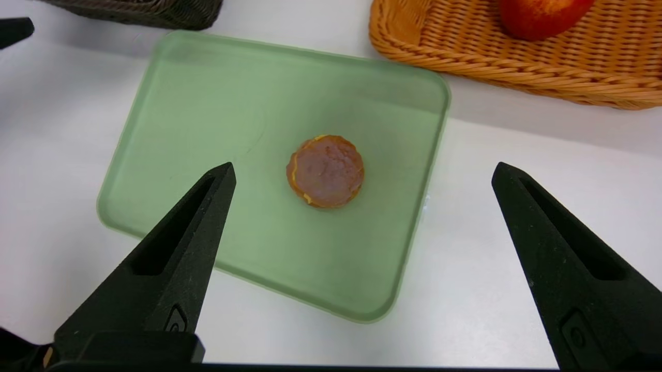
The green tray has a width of 27.4 centimeters.
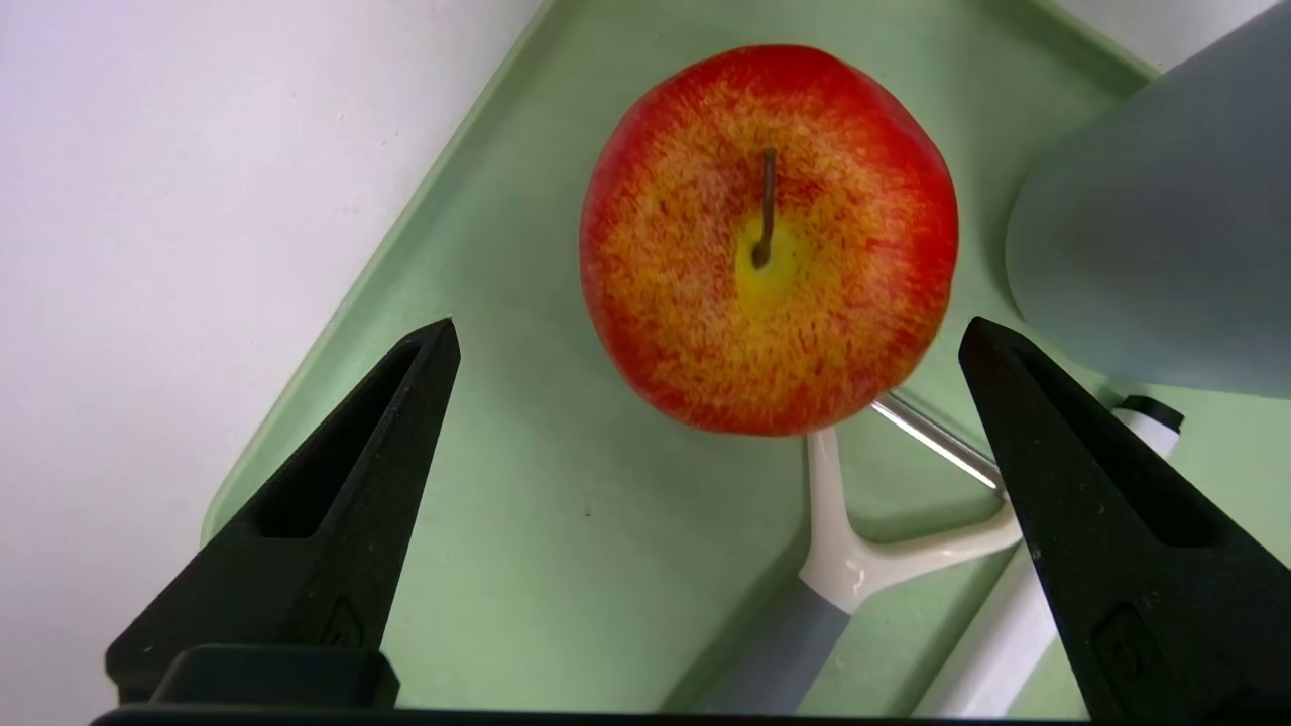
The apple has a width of 7.1 centimeters.
